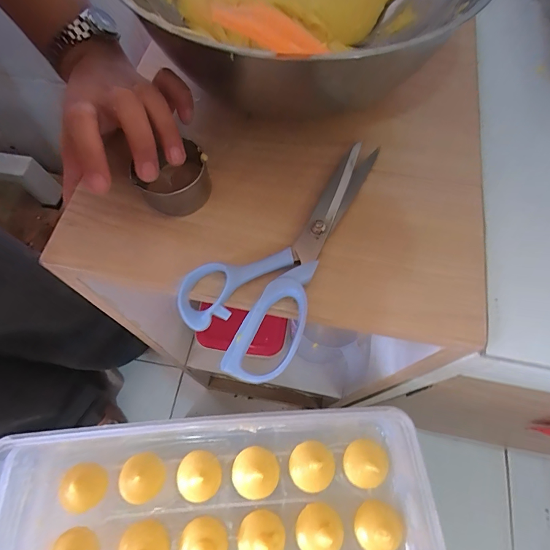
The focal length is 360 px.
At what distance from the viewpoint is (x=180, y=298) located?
229 millimetres

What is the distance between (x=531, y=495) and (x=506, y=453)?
0.096 meters

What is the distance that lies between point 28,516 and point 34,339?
36.2 centimetres

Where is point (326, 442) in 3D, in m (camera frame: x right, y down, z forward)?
(0.051, 0.166, 0.360)

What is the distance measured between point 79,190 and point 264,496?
1.018 ft

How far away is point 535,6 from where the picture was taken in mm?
345

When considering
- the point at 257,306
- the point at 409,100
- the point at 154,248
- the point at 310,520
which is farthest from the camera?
the point at 310,520

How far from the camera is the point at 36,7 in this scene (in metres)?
0.265

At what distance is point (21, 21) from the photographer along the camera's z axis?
0.894 ft

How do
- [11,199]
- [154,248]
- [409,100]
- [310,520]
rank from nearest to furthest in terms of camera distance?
1. [154,248]
2. [409,100]
3. [310,520]
4. [11,199]

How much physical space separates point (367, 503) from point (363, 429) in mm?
62

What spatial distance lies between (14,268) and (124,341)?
30.1 centimetres

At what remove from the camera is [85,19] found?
10.54 inches

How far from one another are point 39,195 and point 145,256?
89.1cm

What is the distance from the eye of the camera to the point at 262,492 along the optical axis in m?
0.340

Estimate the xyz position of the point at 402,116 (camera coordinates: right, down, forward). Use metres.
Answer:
(0.103, -0.128, 0.294)

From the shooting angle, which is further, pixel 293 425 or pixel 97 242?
pixel 293 425

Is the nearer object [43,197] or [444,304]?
[444,304]

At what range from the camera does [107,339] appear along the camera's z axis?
722 millimetres

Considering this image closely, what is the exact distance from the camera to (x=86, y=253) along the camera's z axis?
0.256m

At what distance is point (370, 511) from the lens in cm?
32.9

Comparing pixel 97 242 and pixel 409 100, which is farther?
pixel 409 100

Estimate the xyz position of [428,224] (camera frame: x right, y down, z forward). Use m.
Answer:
(0.111, -0.037, 0.265)
